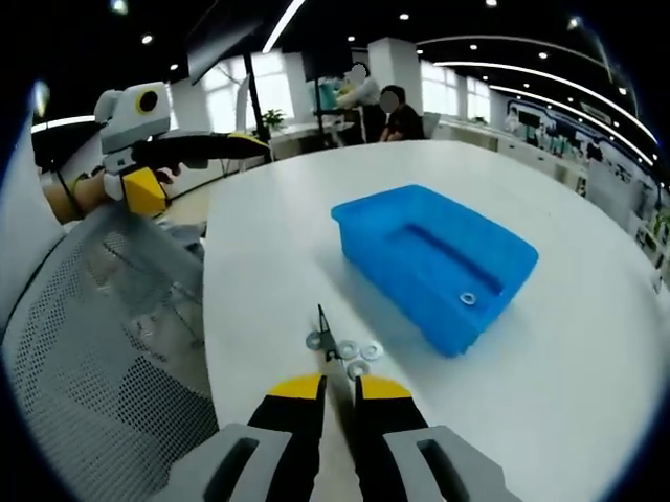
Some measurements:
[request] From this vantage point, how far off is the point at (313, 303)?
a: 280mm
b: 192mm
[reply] b: 192mm
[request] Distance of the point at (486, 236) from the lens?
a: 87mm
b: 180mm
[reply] b: 180mm
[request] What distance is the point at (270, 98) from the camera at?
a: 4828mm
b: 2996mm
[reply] b: 2996mm
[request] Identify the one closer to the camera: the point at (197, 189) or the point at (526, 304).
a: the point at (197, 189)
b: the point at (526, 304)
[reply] b: the point at (526, 304)
